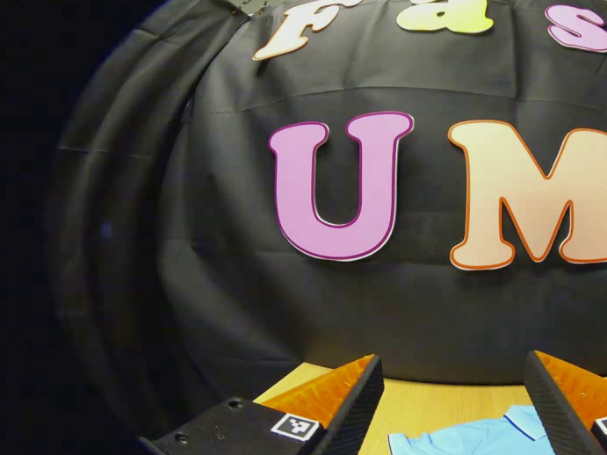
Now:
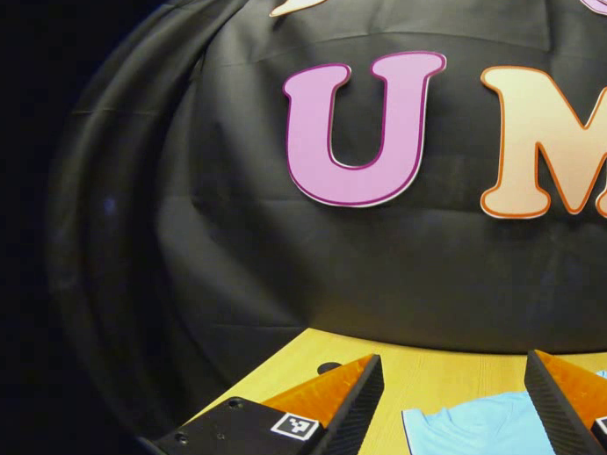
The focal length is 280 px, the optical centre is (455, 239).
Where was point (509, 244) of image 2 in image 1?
[479, 290]
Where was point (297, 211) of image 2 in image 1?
[288, 261]
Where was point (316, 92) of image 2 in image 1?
[299, 151]
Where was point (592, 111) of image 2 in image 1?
[555, 159]
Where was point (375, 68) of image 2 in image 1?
[350, 128]
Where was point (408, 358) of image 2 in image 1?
[394, 389]
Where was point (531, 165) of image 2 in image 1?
[496, 220]
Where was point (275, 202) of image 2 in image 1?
[268, 253]
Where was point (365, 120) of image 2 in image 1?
[345, 180]
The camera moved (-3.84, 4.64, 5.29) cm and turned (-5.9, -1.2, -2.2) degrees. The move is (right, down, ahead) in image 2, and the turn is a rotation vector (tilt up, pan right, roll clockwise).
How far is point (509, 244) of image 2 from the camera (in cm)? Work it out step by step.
In image 1: (479, 290)
Lens distortion: too large to triangulate
Depth by eye ≈ 45.2 cm
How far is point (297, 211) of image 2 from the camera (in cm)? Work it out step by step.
In image 1: (288, 261)
Lens distortion: too large to triangulate
Depth by eye ≈ 45.7 cm
